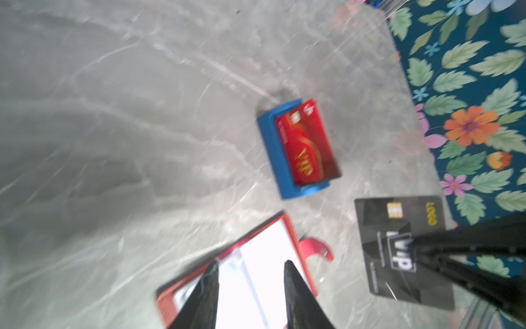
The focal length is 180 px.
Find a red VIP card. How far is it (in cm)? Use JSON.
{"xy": [313, 163], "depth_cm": 21.4}
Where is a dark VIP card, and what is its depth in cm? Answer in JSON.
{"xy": [393, 220], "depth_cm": 14.2}
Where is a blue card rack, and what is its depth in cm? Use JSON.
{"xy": [291, 191], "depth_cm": 22.3}
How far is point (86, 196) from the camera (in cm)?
15.0
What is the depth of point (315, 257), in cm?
24.4
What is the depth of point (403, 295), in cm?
14.7
